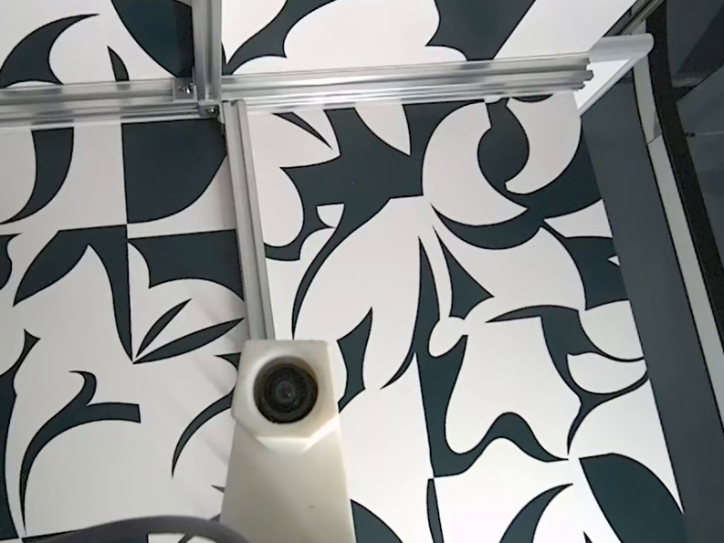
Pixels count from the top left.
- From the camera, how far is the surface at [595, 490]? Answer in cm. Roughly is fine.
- 78 centimeters
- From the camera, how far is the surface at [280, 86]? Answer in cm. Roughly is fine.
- 80 centimeters
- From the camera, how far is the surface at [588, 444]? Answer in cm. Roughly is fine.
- 79 centimeters
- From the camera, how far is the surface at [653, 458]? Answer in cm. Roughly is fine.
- 81 centimeters
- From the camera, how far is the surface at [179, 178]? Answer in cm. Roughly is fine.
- 76 centimeters
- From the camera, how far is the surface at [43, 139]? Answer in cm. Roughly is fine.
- 73 centimeters
